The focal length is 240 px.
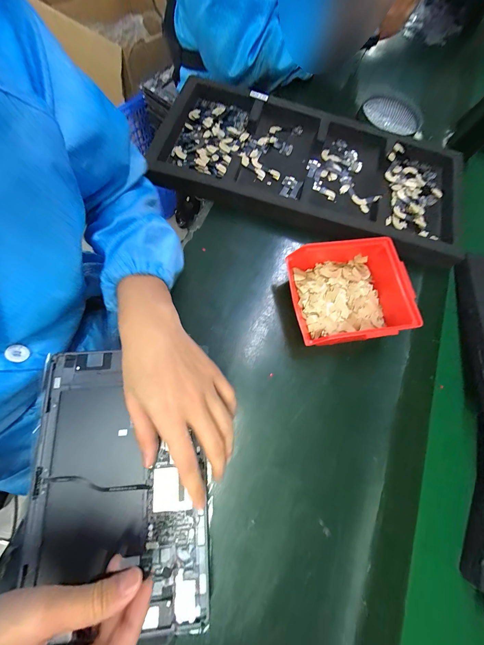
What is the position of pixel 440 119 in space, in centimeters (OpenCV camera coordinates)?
(58.8, -60.2, 72.2)

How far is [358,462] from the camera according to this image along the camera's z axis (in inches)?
11.26

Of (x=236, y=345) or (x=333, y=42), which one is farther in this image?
(x=333, y=42)

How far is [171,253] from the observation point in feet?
0.94

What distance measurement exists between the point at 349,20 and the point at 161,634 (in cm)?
90.3

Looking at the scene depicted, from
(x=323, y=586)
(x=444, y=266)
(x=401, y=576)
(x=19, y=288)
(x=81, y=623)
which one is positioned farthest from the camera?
(x=444, y=266)

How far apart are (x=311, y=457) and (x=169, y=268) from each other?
0.28 meters

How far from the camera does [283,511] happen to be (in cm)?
26.9

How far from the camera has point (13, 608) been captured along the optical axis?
0.16 metres

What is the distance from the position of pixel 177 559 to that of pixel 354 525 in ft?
0.62

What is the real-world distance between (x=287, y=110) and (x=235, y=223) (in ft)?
0.76

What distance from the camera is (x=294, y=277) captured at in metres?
0.32

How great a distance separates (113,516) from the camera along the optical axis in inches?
9.51

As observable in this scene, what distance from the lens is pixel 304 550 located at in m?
0.26

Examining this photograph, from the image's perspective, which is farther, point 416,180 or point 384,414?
point 416,180

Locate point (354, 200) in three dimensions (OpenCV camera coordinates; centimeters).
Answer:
(18.0, -19.5, 39.0)

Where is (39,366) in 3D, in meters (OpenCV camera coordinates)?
(-0.228, 0.049, 0.274)

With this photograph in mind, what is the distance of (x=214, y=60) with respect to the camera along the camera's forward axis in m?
0.43

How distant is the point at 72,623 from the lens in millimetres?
162

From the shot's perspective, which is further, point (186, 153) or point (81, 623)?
point (186, 153)

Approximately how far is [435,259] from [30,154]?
18.03 inches

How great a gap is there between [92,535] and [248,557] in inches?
6.17

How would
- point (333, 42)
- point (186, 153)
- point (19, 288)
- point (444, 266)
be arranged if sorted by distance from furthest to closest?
point (333, 42) → point (186, 153) → point (444, 266) → point (19, 288)
